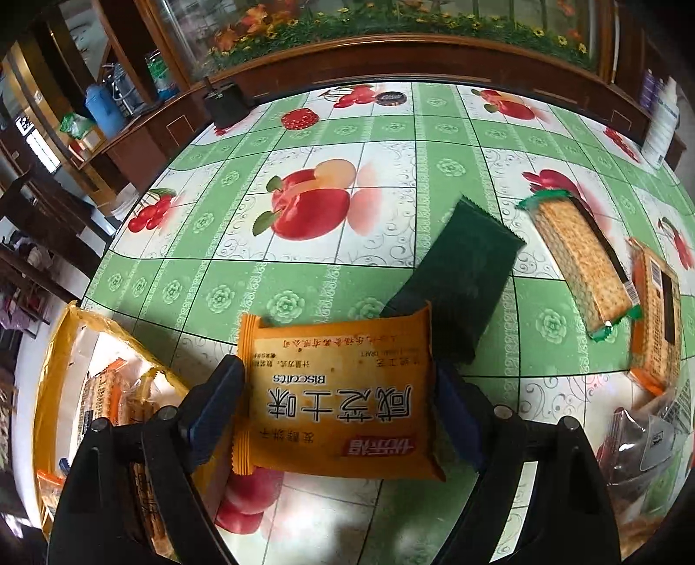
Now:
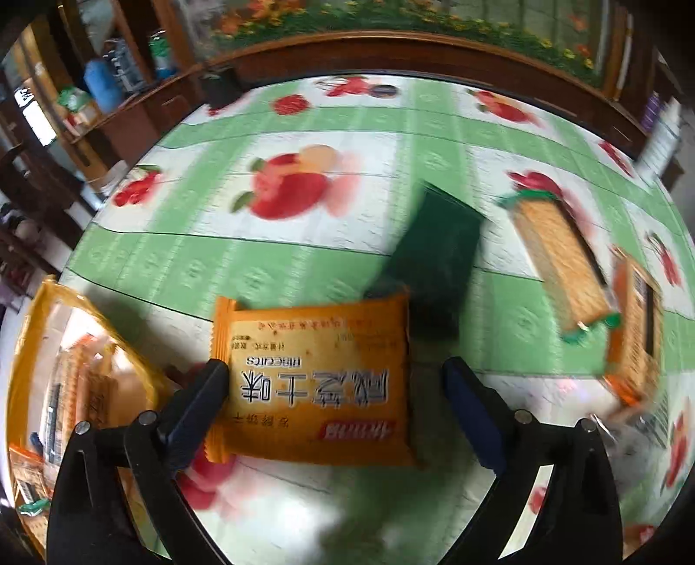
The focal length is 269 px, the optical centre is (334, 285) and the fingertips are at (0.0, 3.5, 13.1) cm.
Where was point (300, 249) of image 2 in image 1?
[328, 268]
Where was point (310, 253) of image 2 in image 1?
[338, 271]
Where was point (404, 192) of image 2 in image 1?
[425, 202]
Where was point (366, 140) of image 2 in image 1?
[381, 151]
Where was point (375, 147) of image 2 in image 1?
[390, 157]
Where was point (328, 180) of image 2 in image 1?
[349, 195]
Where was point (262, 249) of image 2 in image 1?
[289, 270]
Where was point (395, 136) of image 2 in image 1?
[409, 144]
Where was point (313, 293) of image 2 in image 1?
[344, 313]
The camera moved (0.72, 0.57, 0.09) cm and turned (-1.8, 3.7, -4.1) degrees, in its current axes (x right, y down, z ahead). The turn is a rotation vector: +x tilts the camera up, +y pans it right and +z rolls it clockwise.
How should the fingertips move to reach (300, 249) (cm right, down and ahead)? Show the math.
Match in image 1: (328, 268)
Lens distortion: small
Without the rotation = (328, 268) rotated by (1.8, -3.7, 4.1) degrees = (312, 258)
Parallax in x = 312 − 300 = 12 px
Pixels from centre = 312 − 334 = -22 px
Depth = (focal length × move right − pixels from centre × move ahead) ÷ parallax = (269 × 0.72 − (-22) × 0.09) ÷ 12 = (193.68 − (-1.98)) ÷ 12 = 195.66 ÷ 12 = 16.3 cm
Right of the camera = (x − centre x) × depth ÷ focal length = (300 − 334) × 16.3 ÷ 269 = -2.1 cm
Down from the camera = (y − centre y) × depth ÷ focal length = (249 − 285) × 16.3 ÷ 269 = -2.2 cm
Offset = (right, down, depth) − fingertips = (-2.1, -2.2, 16.3) − (0.0, 3.5, 13.1) = (-2.1, -5.7, 3.2) cm
If I closed now, would that point be between the fingertips? no
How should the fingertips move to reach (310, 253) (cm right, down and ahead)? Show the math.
Match in image 1: (338, 271)
Lens distortion: small
Without the rotation = (338, 271) rotated by (1.8, -3.7, 4.1) degrees = (322, 262)
Parallax in x = 322 − 310 = 12 px
Pixels from centre = 322 − 334 = -12 px
Depth = (focal length × move right − pixels from centre × move ahead) ÷ parallax = (269 × 0.72 − (-12) × 0.09) ÷ 12 = (193.68 − (-1.08)) ÷ 12 = 194.76 ÷ 12 = 16.2 cm
Right of the camera = (x − centre x) × depth ÷ focal length = (310 − 334) × 16.2 ÷ 269 = -1.4 cm
Down from the camera = (y − centre y) × depth ÷ focal length = (253 − 285) × 16.2 ÷ 269 = -1.9 cm
Offset = (right, down, depth) − fingertips = (-1.4, -1.9, 16.2) − (0.0, 3.5, 13.1) = (-1.4, -5.4, 3.1) cm
If I closed now, would that point be between the fingertips? no
